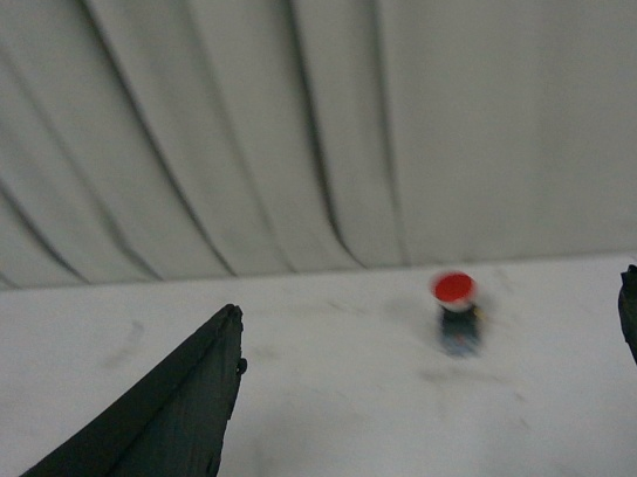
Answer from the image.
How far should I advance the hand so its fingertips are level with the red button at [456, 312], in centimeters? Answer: 23.6 centimeters.
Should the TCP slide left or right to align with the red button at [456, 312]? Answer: Right.
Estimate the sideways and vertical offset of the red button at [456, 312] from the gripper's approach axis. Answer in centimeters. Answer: 6.3 centimeters right; 22.5 centimeters down.
